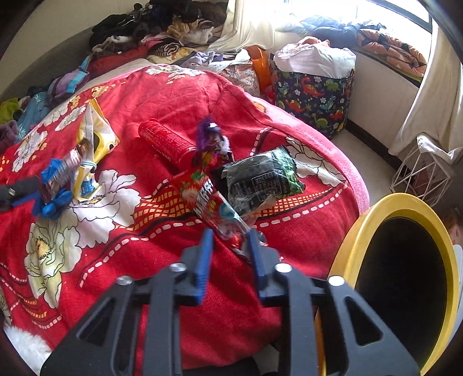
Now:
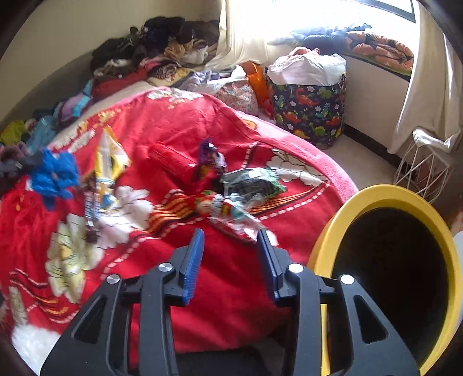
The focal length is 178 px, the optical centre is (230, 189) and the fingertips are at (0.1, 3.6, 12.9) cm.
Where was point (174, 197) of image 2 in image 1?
[167, 189]
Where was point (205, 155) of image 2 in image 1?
[207, 139]
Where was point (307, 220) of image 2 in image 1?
[323, 226]
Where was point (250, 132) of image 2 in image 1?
[260, 115]
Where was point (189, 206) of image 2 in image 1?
[184, 203]
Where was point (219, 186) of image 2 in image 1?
[221, 181]
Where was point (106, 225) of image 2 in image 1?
[85, 219]
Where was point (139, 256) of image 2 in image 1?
[121, 261]
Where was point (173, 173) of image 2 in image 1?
[166, 158]
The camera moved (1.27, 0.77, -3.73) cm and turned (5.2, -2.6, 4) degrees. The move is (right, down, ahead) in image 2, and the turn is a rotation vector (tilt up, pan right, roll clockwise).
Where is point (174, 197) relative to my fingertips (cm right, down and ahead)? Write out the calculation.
In image 1: (167, 189)
Lens distortion: small
Without the rotation = (167, 189) rotated by (-5.2, 2.6, -4) degrees = (176, 209)
Parallax in y = 209 - 197 = 12 px
Pixels from centre = 209 - 189 = 20 px
Depth = (focal length * move down - pixels from centre * move ahead) / parallax = (178 * 0.77 - 20 * (-3.73)) / 12 = (137.06 - (-74.6)) / 12 = 211.66 / 12 = 17.6 cm
Right of the camera ≈ -5.8 cm
Down from the camera ≈ 0.8 cm
From the fingertips = (right, down, depth) - fingertips = (-5.8, 0.8, 17.6) - (0.1, 3.6, 12.9) = (-5.9, -2.8, 4.7) cm
Between the fingers? no
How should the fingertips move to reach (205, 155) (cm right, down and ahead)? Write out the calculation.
In image 1: (207, 139)
Lens distortion: too large to triangulate
Estimated depth ≈ 17.3 cm
Right of the camera = (x - centre x) * depth / focal length = (205 - 230) * 17.3 / 178 = -2.4 cm
Down from the camera = (y - centre y) * depth / focal length = (155 - 189) * 17.3 / 178 = -3.3 cm
From the fingertips = (right, down, depth) - fingertips = (-2.4, -3.3, 17.3) - (0.1, 3.6, 12.9) = (-2.5, -6.9, 4.4) cm
Between the fingers? no
